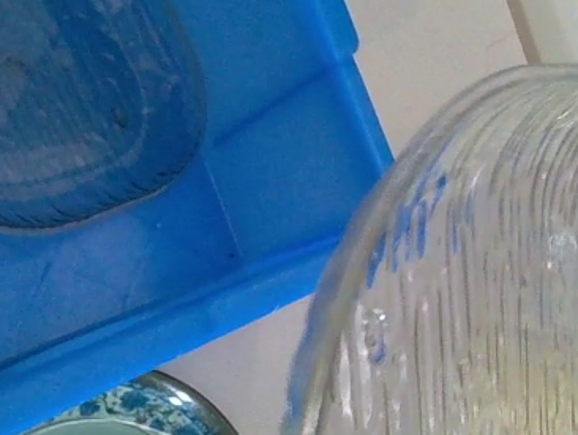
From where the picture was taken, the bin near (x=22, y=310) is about 22.8 cm away.
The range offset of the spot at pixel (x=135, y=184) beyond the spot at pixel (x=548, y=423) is 10.8 cm.
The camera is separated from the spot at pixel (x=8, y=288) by 22.7 cm.
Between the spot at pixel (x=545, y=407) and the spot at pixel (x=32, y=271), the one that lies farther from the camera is the spot at pixel (x=32, y=271).
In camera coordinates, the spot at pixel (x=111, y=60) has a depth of 27.8 cm.
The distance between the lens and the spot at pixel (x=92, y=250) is 25.2 cm.
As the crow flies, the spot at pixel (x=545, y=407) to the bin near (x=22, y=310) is 18.1 cm.
